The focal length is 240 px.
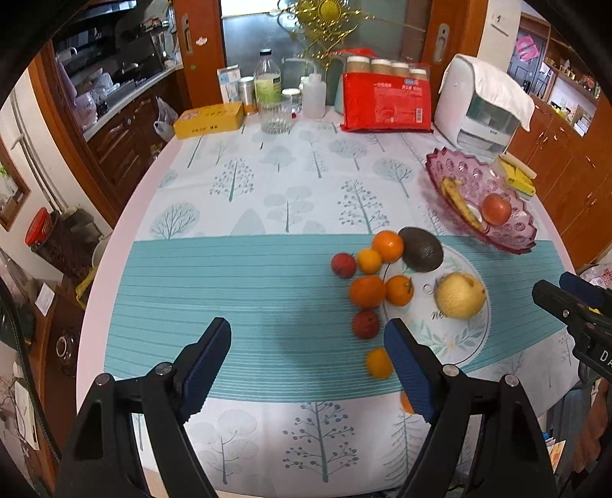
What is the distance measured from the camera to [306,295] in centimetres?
29.8

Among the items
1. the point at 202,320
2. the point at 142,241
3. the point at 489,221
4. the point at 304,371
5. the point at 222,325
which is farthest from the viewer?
the point at 489,221

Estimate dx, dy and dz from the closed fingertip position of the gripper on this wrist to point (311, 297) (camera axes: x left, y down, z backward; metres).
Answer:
(-0.009, 0.013, -0.166)

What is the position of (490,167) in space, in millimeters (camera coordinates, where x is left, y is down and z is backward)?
(-430, -212, -385)

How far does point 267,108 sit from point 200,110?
0.764ft

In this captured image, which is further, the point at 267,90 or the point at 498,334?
the point at 267,90

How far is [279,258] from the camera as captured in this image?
0.324 m

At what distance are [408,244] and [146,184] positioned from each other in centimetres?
52.6

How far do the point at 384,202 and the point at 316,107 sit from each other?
354 millimetres

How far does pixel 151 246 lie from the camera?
331mm

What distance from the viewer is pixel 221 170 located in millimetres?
429

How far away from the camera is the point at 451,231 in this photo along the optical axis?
1.189 ft

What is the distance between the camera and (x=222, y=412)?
0.217 meters

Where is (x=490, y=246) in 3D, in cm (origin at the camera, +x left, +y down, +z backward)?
(-36.1, -2.5, -35.0)

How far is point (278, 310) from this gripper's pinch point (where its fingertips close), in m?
0.161

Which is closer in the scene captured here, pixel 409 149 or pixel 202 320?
pixel 202 320

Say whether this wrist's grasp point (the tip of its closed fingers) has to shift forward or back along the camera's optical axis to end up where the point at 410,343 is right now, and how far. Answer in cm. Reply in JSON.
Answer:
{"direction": "back", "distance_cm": 4.1}

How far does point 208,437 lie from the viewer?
0.198 metres

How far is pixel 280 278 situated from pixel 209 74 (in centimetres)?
67.0

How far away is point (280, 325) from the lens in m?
0.276

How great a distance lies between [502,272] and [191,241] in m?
0.545

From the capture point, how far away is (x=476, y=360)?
0.802 feet

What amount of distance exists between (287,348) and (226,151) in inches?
16.96

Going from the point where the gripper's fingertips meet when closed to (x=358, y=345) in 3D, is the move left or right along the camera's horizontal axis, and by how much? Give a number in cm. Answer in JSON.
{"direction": "right", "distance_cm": 6.6}

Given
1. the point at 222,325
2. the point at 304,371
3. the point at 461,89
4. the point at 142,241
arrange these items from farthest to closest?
the point at 461,89
the point at 142,241
the point at 304,371
the point at 222,325

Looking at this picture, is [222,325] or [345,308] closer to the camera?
[222,325]

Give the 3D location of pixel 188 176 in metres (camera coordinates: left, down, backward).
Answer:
(0.241, -0.173, -0.424)
